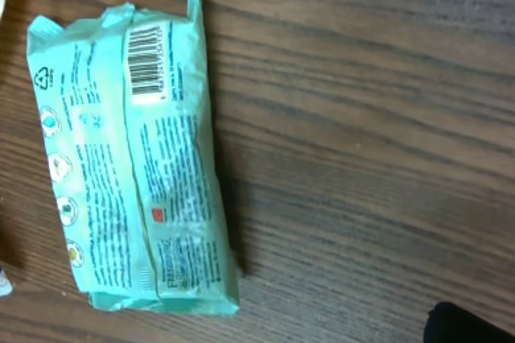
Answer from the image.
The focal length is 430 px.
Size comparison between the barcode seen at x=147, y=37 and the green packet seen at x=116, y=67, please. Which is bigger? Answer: The green packet is the larger one.
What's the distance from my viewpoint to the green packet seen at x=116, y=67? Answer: I'd estimate 0.157 m.
